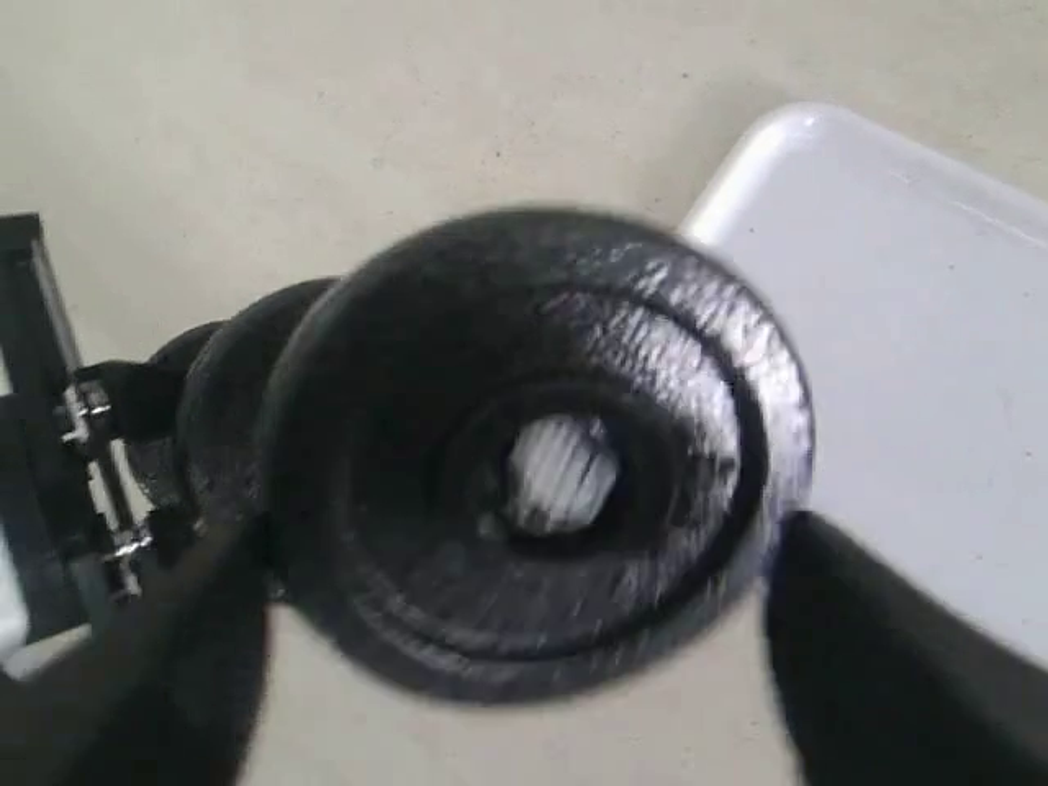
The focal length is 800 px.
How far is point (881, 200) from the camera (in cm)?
35.0
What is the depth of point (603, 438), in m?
0.10
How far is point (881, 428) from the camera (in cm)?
33.7
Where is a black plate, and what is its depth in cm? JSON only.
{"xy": [541, 459], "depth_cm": 9.9}
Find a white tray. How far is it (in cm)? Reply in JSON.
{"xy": [917, 297], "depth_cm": 34.1}
